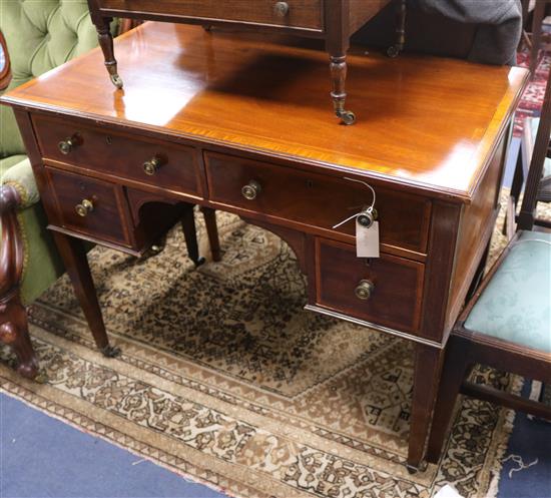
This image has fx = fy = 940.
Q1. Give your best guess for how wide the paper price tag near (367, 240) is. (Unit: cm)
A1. 4.1 centimetres

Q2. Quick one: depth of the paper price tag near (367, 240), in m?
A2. 1.761 metres

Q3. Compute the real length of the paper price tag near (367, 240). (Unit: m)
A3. 0.067 metres

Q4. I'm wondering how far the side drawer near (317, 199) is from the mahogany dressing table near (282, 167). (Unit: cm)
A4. 9.1 centimetres

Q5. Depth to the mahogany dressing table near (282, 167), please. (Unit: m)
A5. 1.776 metres

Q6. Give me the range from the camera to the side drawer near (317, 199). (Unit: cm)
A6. 178.8 centimetres

